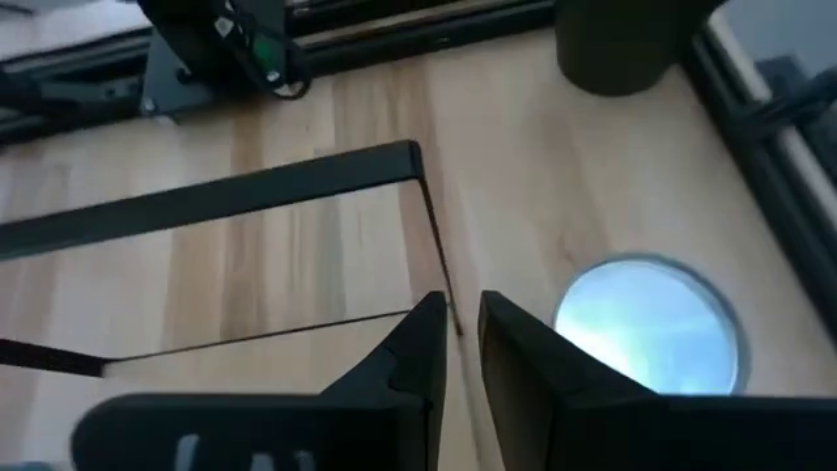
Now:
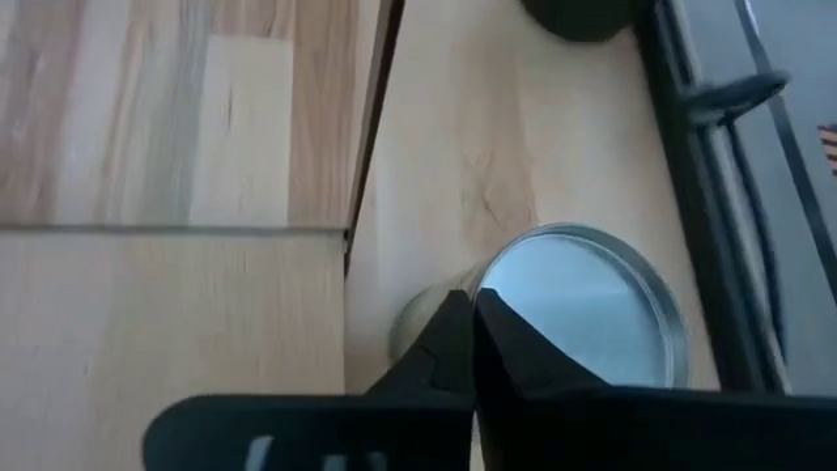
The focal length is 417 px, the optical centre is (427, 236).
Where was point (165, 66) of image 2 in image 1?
[314, 207]
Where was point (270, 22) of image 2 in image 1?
hidden
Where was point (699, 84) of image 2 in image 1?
[755, 101]
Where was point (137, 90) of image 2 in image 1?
[301, 229]
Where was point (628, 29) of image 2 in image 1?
[674, 66]
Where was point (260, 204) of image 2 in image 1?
[391, 292]
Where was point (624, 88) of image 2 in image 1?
[681, 121]
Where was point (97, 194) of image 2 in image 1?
[289, 305]
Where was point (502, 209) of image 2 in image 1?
[583, 258]
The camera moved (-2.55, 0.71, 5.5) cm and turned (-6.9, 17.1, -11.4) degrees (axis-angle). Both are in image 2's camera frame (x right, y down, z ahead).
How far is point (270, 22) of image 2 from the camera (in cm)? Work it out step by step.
Match in image 1: hidden, so can't triangulate
Estimated depth: about 23.7 cm
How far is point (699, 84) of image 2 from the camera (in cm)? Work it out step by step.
Match in image 1: (755, 101)
Lens distortion: small
With the camera's turn undone = (755, 101) rotated by (6.9, -17.1, 11.4) degrees = (616, 120)
Shift in x = 616 - 699 = -83 px
Pixels from centre = 616 - 427 = 189 px
Depth = (focal length * move right - pixels from centre * move ahead) / shift = (417 * (-2.55) - 189 * 5.5) / (-83) = (-1063.35 - 1039.5) / (-83) = -2102.85 / (-83) = 25.3 cm
